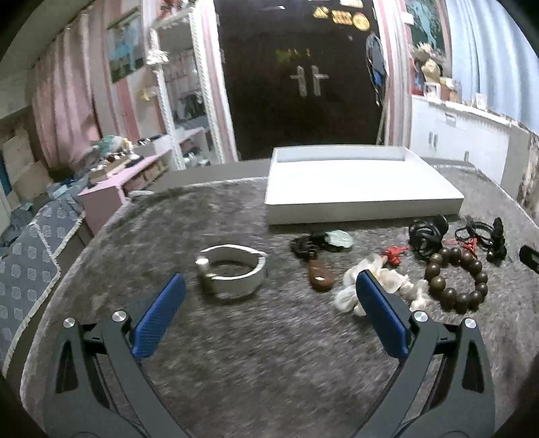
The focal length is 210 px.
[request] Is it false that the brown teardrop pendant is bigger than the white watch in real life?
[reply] Yes.
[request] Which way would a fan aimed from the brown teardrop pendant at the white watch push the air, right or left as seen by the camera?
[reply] Left.
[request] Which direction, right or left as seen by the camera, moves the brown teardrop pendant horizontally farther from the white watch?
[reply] Right.
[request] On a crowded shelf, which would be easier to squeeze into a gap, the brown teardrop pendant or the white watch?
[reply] The brown teardrop pendant.
